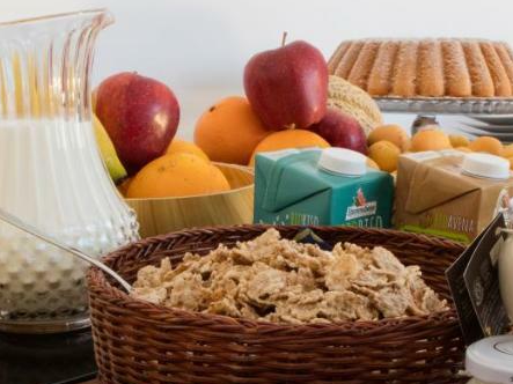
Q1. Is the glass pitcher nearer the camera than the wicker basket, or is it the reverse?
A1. wicker basket

